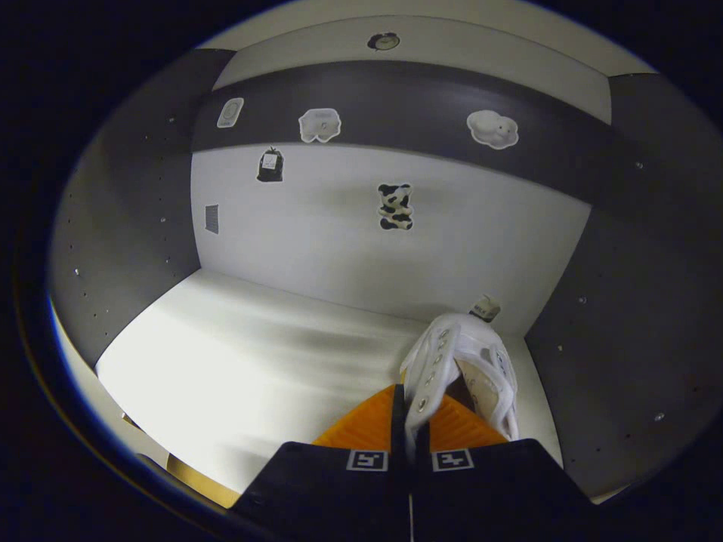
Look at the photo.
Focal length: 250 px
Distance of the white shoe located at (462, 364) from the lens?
0.119 m
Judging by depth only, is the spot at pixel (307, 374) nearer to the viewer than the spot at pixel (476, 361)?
No
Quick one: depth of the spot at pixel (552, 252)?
0.196 m
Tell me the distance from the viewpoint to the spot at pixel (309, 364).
0.209 m
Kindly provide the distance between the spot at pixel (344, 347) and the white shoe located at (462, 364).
0.138 m
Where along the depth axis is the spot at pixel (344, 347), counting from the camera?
0.233 m
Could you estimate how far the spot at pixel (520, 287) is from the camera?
0.226 m
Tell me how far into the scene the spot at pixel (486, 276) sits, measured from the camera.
0.232 m
